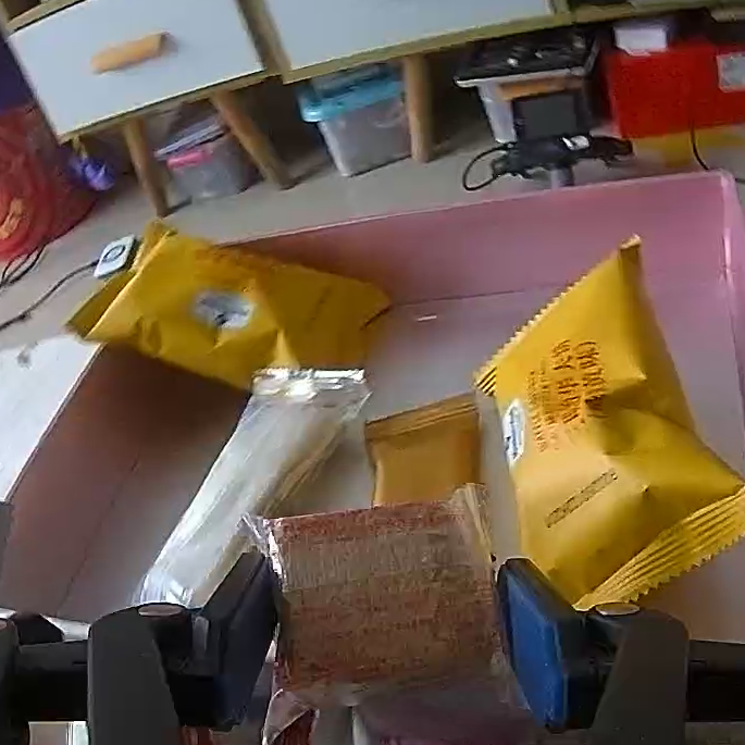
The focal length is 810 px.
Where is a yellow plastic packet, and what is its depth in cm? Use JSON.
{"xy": [625, 504], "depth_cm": 19.0}
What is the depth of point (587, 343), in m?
0.227
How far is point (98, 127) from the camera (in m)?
1.149
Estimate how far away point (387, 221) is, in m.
0.330
